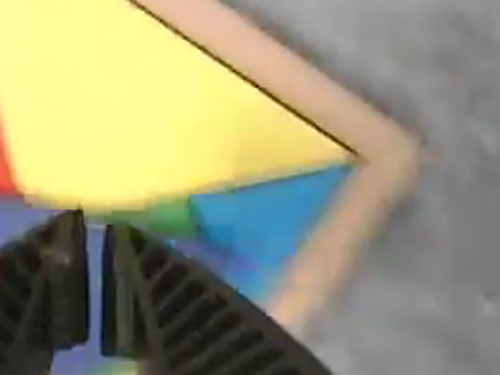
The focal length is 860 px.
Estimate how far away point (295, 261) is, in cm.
19.0
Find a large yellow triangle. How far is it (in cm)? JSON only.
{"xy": [116, 113], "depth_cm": 18.0}
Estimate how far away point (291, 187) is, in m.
0.187
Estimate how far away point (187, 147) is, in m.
0.183
